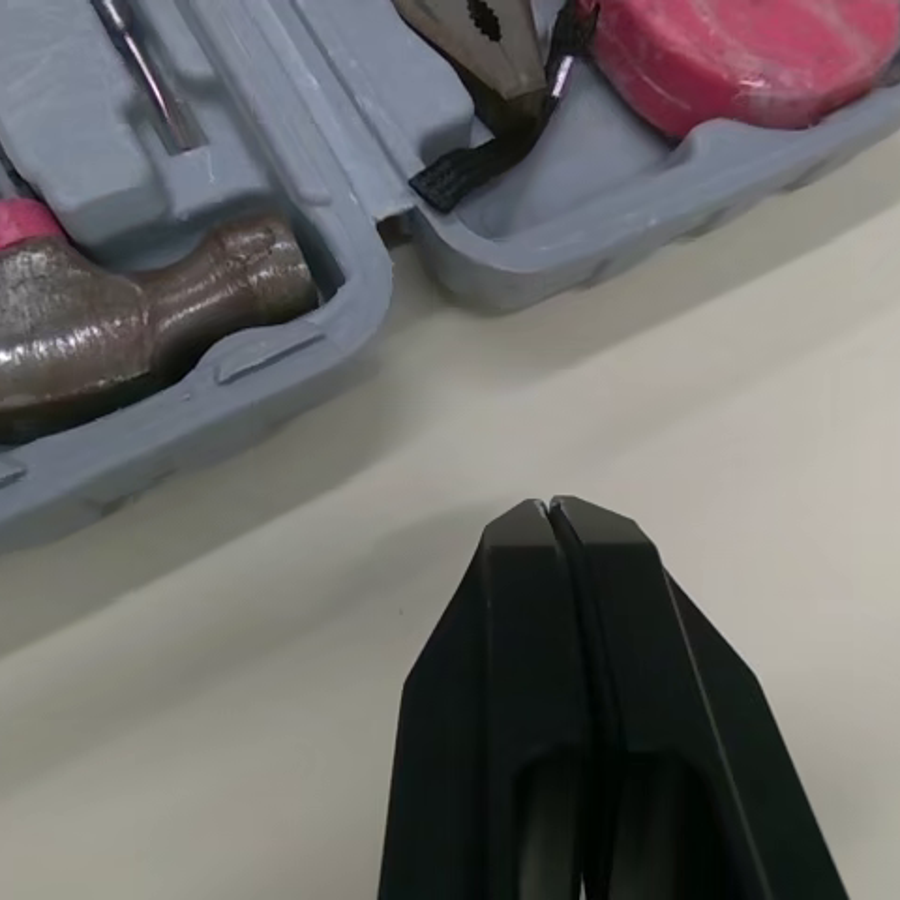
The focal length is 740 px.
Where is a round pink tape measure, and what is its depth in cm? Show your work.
Position in the image: (775, 64)
Edge pixels: (602, 69), (884, 69)
Span in pixels = 884 − 602 = 282 px
Physical span ≈ 5.0 cm
Distance from the camera = focal length × physical span / span in pixels = 740 × 5.0 / 282 = 13.1 cm
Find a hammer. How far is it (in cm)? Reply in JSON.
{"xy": [66, 342], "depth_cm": 9.8}
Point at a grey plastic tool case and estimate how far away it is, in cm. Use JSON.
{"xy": [319, 102], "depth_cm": 11.4}
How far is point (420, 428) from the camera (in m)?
0.124
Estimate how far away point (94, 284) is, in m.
0.101
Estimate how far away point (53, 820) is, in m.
0.100
